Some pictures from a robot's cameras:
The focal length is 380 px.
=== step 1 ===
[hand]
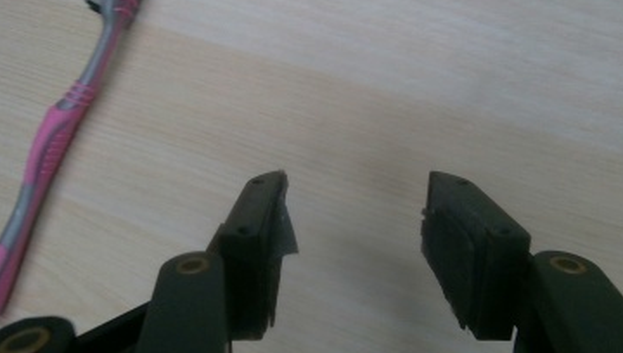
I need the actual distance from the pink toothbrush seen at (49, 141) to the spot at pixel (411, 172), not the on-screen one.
5.7 in.

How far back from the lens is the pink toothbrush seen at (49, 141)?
6.2 in.

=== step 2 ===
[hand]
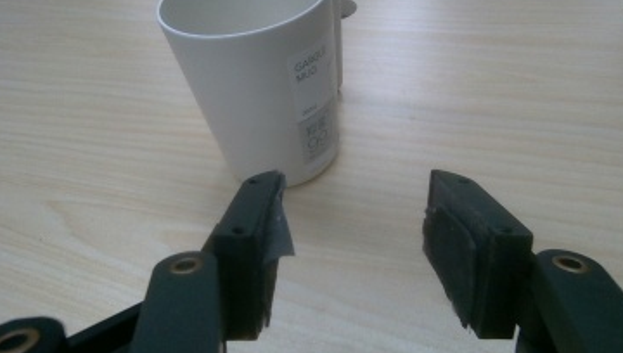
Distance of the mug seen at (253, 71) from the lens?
5.9 in.

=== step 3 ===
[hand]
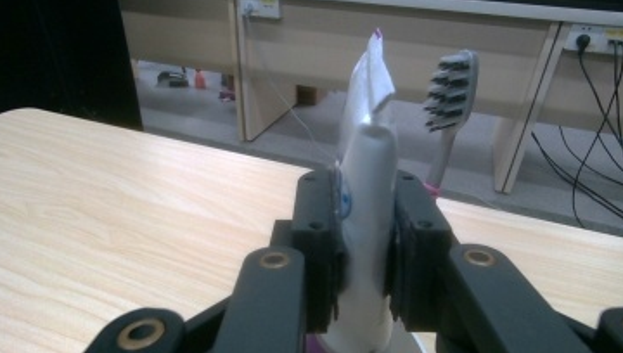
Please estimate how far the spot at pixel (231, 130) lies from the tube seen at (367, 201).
75.1 in.

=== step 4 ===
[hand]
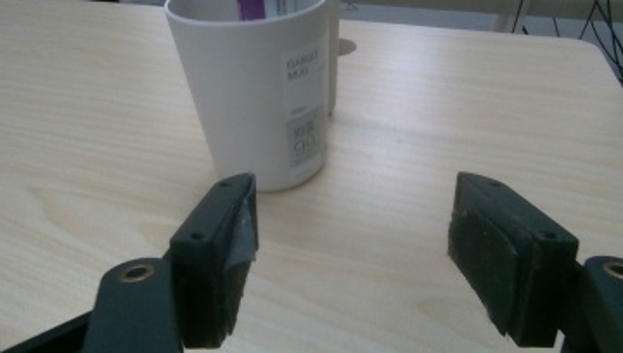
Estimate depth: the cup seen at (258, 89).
6.6 in.

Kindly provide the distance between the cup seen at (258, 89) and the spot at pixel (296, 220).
2.9 in.

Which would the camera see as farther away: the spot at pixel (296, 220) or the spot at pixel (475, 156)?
The spot at pixel (475, 156).

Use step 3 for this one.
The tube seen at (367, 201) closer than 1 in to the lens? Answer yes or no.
No.

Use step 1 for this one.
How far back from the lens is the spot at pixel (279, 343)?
6.2 in.

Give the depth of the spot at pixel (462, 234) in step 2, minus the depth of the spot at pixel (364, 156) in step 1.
-2.3 in.

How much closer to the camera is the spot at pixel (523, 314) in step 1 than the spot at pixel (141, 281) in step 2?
4.8 in.

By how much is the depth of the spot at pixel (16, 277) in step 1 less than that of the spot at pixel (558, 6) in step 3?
35.6 in.

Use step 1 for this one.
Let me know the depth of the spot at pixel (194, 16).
5.7 in.

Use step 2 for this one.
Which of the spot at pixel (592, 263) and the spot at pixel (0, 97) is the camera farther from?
The spot at pixel (0, 97).

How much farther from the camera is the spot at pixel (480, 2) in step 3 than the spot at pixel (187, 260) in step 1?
43.3 in.

